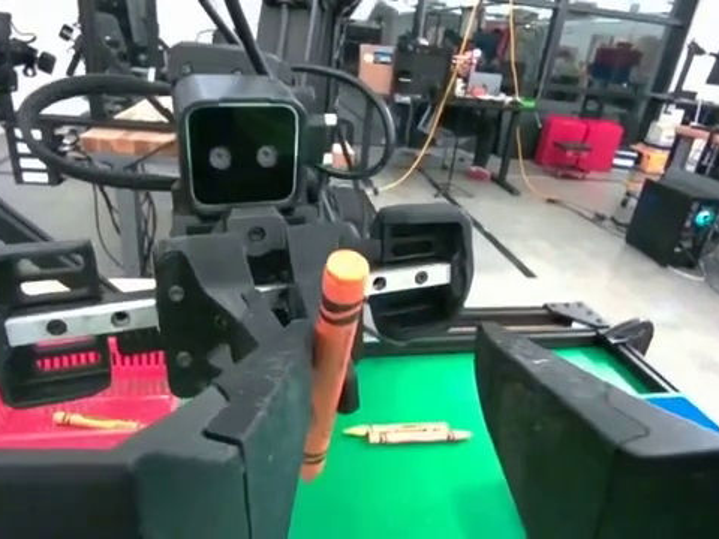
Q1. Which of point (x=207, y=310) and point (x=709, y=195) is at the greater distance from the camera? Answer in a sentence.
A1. Point (x=709, y=195), it's more distant.

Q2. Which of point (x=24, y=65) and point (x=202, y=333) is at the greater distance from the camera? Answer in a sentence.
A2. Point (x=24, y=65), it's more distant.

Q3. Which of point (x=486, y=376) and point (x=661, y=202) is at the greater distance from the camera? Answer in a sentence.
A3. Point (x=661, y=202), it's more distant.

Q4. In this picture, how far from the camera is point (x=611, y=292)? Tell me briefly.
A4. Approximately 275 cm.

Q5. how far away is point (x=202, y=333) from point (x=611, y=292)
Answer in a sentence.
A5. It comes to 298 cm.

